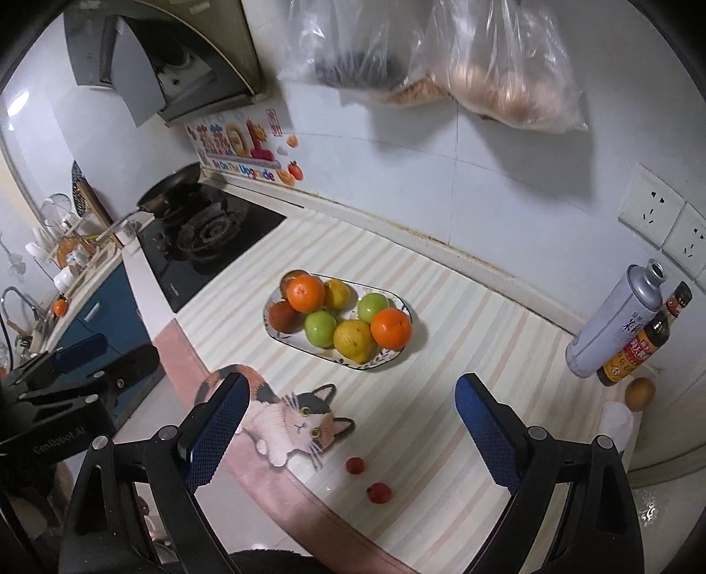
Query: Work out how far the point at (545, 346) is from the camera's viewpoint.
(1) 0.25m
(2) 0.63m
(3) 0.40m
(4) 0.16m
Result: (3)
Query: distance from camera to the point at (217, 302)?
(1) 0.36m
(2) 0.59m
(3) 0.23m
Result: (2)
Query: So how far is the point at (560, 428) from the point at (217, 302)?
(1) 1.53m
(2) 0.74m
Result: (2)
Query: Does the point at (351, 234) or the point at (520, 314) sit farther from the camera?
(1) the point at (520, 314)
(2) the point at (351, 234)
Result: (2)
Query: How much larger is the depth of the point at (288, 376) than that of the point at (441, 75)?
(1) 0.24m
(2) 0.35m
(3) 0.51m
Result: (1)
